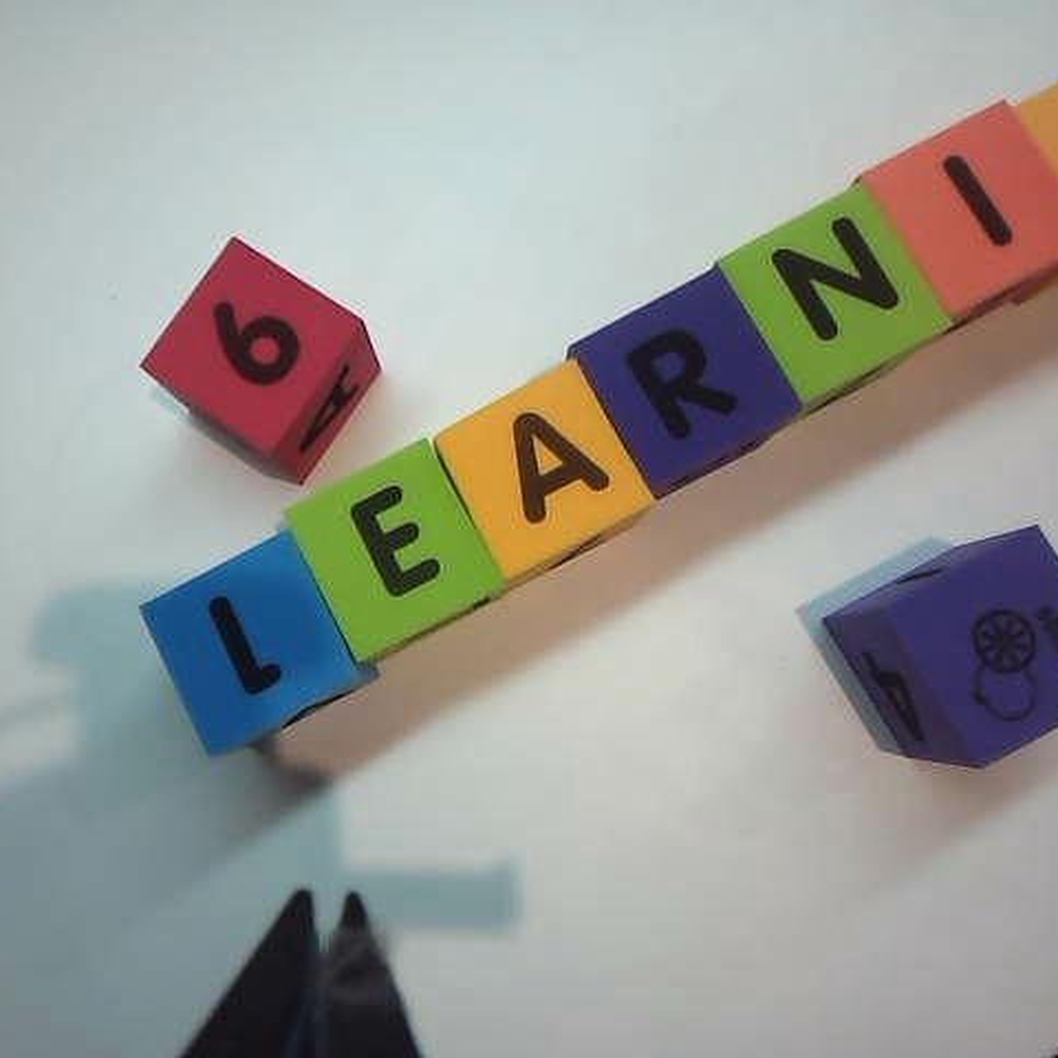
est. distance the blue block at (250, 640) to the yellow block at (543, 472):
0.099 m.
the blue block at (250, 640) range from camera:
0.294 m.
the blue block at (250, 640) width (real):
0.050 m.
width of the yellow block at (543, 472):
0.048 m.
